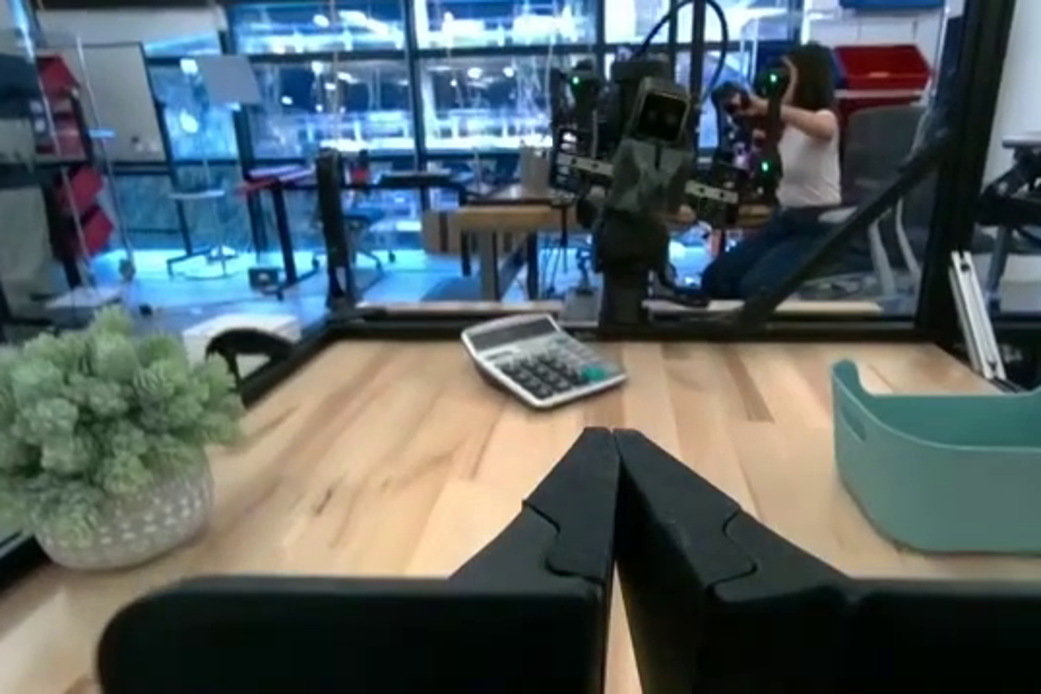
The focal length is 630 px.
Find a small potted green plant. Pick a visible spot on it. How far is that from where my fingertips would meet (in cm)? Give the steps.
Where the fingertips would meet: pixel (616, 461), depth ≈ 11.0 cm
Small potted green plant: pixel (72, 435), depth ≈ 32.5 cm
Ahead = object depth - fingertip depth = 32.5 - 11.0 = 21.5 cm
Right of the fingertips ≈ -26.4 cm
Down from the fingertips ≈ 2.5 cm
Total distance = sqrt(ahead^2 + right^2 + down^2) = sqrt(21.5^2 + (-26.4)^2 + 2.5^2) = 34.1 cm
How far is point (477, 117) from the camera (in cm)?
419.5
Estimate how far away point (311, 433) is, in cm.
55.2
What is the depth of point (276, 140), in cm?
429.6
